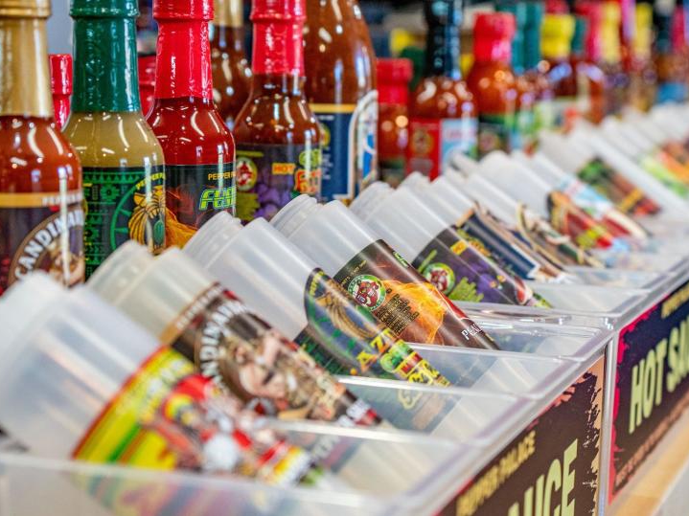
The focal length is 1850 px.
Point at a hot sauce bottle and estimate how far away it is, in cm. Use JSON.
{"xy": [493, 83], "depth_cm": 170.7}
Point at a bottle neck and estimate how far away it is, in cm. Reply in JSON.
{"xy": [15, 68], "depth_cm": 87.4}
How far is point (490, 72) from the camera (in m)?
1.710
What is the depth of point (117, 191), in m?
0.967
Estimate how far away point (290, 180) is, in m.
1.180
